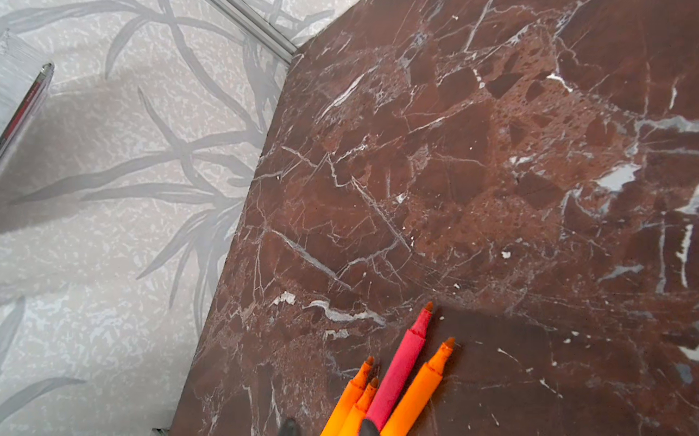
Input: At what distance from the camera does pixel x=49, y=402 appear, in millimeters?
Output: I'd estimate 497 millimeters.
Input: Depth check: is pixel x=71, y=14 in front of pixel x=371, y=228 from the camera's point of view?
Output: No.
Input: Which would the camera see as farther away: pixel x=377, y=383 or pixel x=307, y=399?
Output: Pixel x=307, y=399 is farther.
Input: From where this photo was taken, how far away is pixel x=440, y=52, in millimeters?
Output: The camera is 411 millimeters from pixel x=440, y=52.
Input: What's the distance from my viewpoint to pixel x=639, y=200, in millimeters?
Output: Depth: 227 millimeters.
